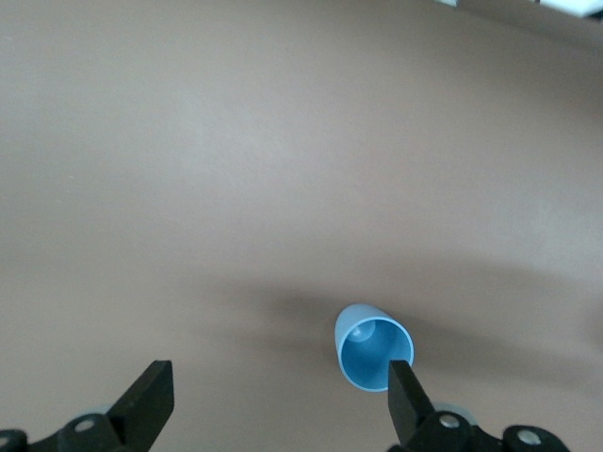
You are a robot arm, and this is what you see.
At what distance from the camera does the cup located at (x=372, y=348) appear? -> 0.45 m
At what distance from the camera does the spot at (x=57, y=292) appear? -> 0.46 m
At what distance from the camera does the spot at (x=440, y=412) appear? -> 0.11 m
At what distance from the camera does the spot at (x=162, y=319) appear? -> 0.47 m
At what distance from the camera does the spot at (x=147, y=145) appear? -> 0.45 m
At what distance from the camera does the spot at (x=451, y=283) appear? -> 0.48 m
